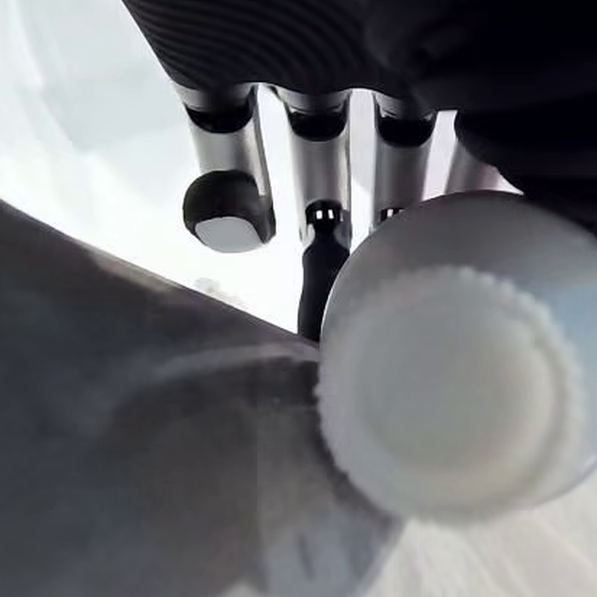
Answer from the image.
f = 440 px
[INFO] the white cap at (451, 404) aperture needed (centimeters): 4.3
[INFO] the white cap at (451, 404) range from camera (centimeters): 7.1
